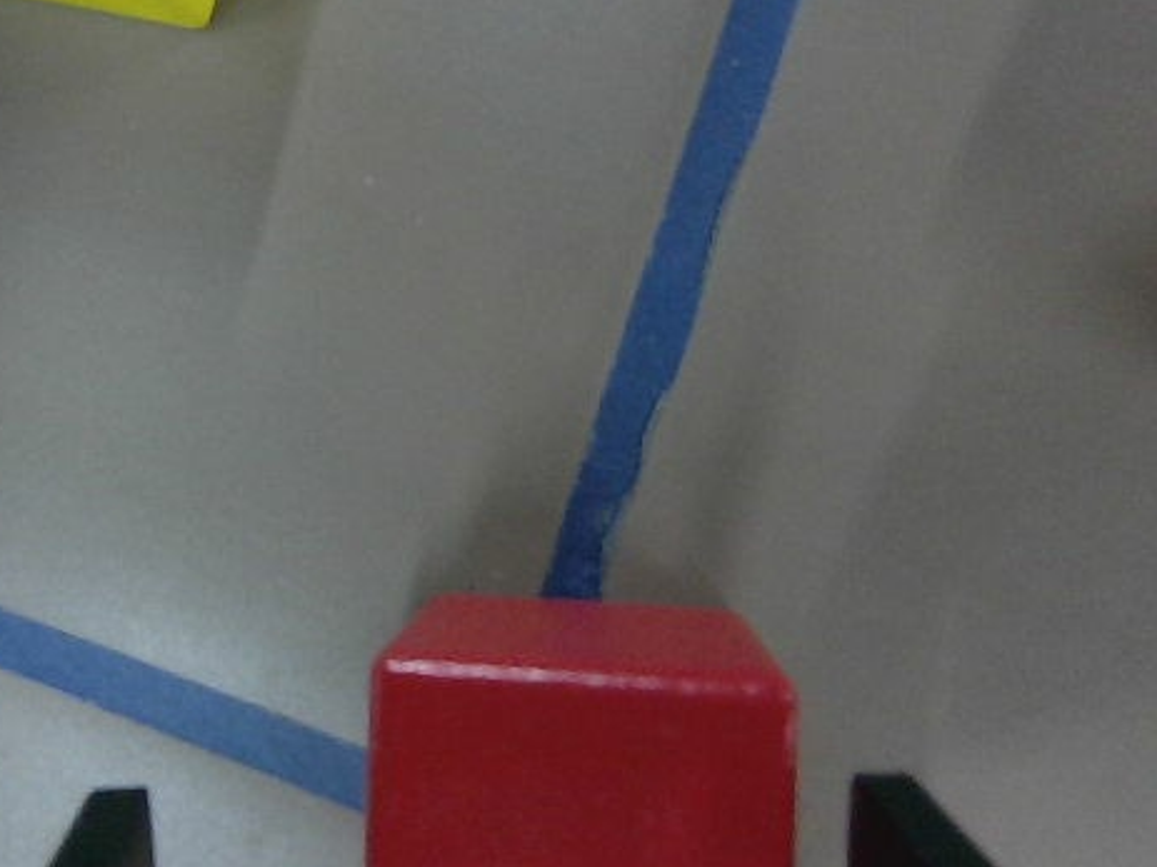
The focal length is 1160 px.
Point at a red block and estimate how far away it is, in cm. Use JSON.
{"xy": [583, 763], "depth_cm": 13.5}
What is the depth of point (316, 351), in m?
0.192
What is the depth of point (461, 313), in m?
0.188
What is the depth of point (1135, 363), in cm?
17.0
